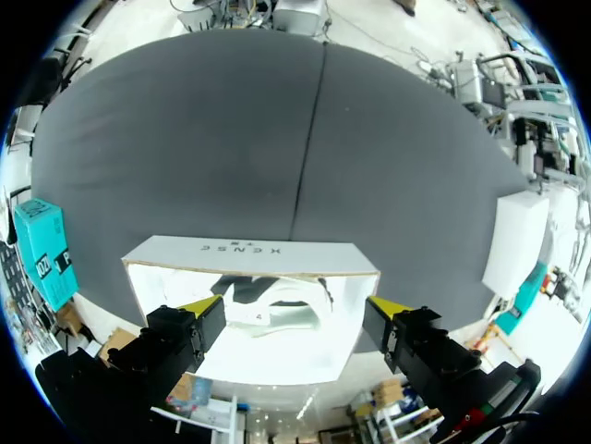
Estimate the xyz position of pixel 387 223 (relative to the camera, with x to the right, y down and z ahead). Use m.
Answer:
(0.164, -0.008, 0.330)

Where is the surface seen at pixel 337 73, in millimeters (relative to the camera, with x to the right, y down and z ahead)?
(66, -255, 244)

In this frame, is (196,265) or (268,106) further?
(268,106)

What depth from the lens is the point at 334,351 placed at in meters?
0.35

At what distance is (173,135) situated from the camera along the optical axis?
0.816ft

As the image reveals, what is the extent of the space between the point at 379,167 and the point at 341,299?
0.838 feet

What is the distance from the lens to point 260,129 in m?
0.26

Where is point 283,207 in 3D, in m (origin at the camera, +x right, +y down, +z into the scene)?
(-0.023, -0.031, 0.304)

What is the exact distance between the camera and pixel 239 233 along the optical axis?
1.019 feet

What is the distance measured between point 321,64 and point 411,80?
0.601 ft

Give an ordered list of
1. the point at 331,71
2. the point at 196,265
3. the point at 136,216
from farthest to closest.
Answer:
the point at 136,216
the point at 331,71
the point at 196,265

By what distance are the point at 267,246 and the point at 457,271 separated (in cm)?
50.9

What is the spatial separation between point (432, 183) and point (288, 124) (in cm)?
29.5

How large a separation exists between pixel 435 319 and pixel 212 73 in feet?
1.28

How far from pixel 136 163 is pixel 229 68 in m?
0.23

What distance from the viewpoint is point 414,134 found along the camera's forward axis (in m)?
0.28

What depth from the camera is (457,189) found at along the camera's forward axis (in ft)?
1.06

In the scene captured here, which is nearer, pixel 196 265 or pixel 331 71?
pixel 196 265

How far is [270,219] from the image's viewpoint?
0.31m

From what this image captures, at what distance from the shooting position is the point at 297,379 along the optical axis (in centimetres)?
31.6

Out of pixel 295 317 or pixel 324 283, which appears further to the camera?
pixel 324 283

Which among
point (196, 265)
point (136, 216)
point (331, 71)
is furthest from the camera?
point (136, 216)

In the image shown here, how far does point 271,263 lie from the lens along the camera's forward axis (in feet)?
0.81
